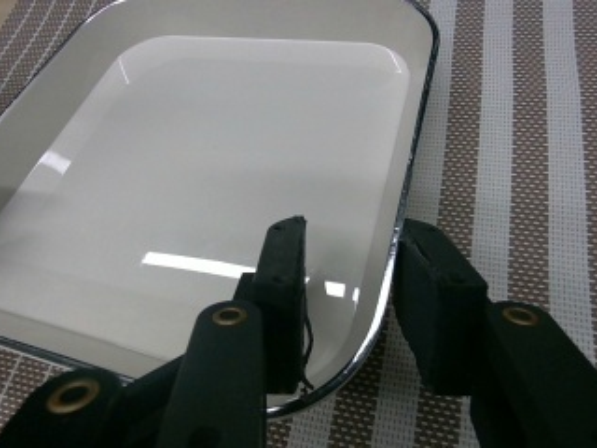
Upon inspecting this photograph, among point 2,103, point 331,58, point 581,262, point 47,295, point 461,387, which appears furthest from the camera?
point 2,103

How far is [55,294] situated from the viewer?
13.8 cm

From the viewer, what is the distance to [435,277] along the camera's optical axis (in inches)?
2.87

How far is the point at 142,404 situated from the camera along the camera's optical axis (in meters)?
0.06

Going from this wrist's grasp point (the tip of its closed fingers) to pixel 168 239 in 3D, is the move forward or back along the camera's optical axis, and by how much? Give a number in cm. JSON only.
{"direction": "forward", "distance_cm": 2.9}

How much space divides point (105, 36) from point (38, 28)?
0.06 m

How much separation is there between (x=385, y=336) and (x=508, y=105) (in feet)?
0.33

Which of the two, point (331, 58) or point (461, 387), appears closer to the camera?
point (461, 387)

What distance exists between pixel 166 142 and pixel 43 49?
3.90 inches

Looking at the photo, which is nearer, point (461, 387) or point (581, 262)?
point (461, 387)

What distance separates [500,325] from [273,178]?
95 mm

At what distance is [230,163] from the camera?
155 mm

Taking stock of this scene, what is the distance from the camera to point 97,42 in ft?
0.60

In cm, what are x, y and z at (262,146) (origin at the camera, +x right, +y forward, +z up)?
(-1.4, 15.6, 3.0)

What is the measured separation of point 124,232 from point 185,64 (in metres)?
0.08

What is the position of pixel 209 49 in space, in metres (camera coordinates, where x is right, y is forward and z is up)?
(-0.040, 0.185, 0.079)

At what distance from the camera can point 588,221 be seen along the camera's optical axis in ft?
0.40

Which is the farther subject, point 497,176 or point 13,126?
point 13,126

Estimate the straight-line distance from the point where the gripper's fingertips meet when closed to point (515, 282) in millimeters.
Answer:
54

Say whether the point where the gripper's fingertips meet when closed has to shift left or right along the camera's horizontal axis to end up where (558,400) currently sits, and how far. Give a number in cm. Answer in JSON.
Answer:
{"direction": "right", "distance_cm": 2.0}

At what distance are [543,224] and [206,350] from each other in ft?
0.37

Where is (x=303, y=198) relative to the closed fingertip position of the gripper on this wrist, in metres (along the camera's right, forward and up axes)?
(-0.012, 0.023, 0.015)

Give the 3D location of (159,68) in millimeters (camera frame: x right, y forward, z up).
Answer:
(-63, 185, 70)

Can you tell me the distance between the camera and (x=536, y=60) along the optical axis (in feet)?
0.49

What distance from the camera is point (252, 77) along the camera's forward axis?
17.3cm

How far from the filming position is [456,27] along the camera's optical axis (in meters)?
0.16

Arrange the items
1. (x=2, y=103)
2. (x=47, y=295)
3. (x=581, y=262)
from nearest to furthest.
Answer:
(x=581, y=262), (x=47, y=295), (x=2, y=103)
